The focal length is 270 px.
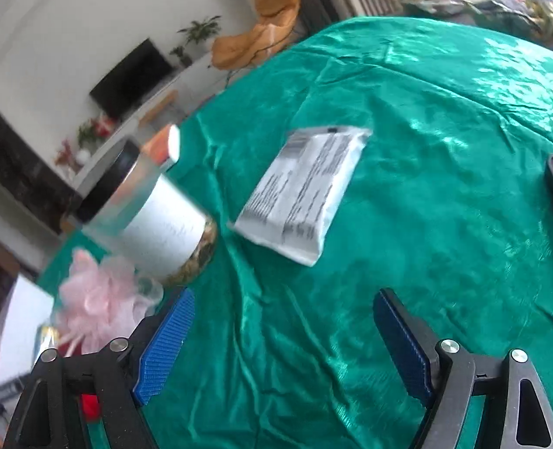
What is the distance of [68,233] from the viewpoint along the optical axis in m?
2.46

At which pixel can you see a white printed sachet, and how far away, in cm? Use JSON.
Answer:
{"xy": [307, 191], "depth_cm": 19.1}

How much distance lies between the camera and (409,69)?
241 mm

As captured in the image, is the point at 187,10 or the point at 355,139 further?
the point at 187,10

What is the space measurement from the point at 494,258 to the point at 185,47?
293.8 cm

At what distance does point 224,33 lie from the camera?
7.244 ft

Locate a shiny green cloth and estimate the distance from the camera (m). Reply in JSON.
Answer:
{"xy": [438, 103], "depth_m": 0.191}

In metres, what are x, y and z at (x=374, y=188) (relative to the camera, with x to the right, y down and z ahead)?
(0.069, -0.025, 0.180)

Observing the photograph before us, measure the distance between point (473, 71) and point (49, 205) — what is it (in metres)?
3.84

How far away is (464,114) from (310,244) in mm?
169

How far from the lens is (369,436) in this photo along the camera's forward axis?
0.09 meters

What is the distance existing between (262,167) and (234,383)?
0.20 meters

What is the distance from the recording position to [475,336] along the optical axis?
9.5 centimetres

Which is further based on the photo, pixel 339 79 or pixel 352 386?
pixel 339 79

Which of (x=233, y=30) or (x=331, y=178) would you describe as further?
(x=233, y=30)

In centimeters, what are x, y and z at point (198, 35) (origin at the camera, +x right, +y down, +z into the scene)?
(-78.9, -186.7, 212.0)

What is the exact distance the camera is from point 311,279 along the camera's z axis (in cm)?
16.5

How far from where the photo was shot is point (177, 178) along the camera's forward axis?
0.36 metres

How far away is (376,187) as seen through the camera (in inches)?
7.08
